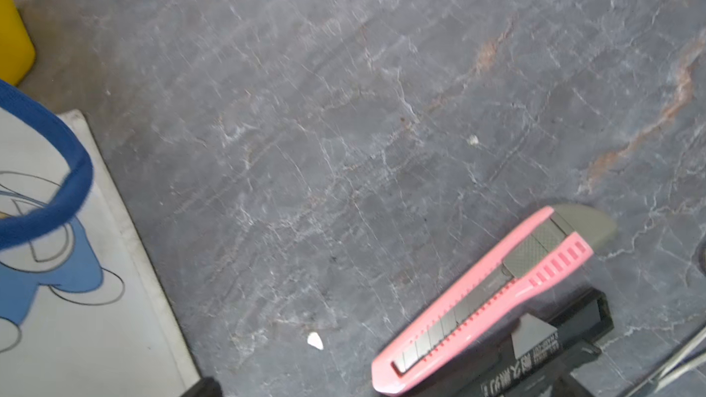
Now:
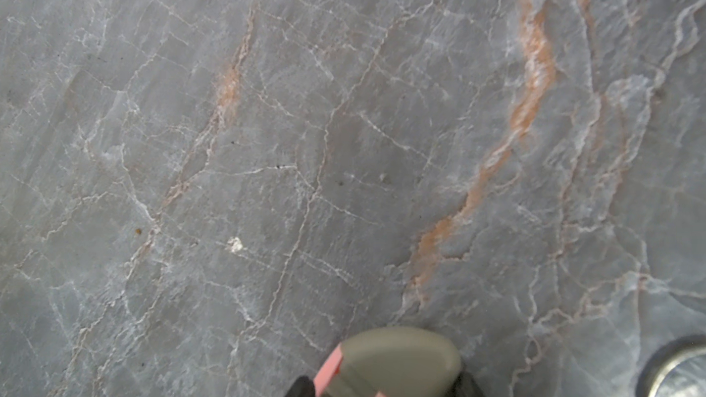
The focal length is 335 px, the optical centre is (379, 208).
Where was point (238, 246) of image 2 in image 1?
[475, 141]
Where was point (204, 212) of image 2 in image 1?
[455, 118]
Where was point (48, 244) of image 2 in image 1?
[326, 113]
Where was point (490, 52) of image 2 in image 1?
[658, 77]
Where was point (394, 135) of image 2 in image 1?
[592, 104]
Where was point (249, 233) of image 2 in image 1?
[484, 136]
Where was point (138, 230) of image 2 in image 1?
[402, 118]
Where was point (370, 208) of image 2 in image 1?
[569, 138]
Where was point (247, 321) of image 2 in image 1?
[473, 182]
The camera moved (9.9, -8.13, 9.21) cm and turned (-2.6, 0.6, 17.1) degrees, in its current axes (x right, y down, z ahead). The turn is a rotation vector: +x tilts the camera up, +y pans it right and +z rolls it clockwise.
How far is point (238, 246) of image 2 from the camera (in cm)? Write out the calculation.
In image 1: (475, 141)
Lens distortion: small
Without the rotation = (475, 141) rotated by (2.6, -0.6, -17.1) degrees = (446, 100)
Parallax in x = 446 - 238 = 208 px
Pixels from centre = 446 - 379 = 67 px
Depth = (focal length * move right - pixels from centre * move ahead) / parallax = (335 * 9.9 - 67 * 9.21) / 208 = (3316.5 - 617.07) / 208 = 2699.43 / 208 = 13.0 cm
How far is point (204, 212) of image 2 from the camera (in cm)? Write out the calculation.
In image 1: (455, 118)
Lens distortion: small
Without the rotation = (455, 118) rotated by (2.6, -0.6, -17.1) degrees = (420, 84)
Parallax in x = 420 - 204 = 216 px
Pixels from centre = 420 - 379 = 41 px
Depth = (focal length * move right - pixels from centre * move ahead) / parallax = (335 * 9.9 - 41 * 9.21) / 216 = (3316.5 - 377.61) / 216 = 2938.89 / 216 = 13.6 cm
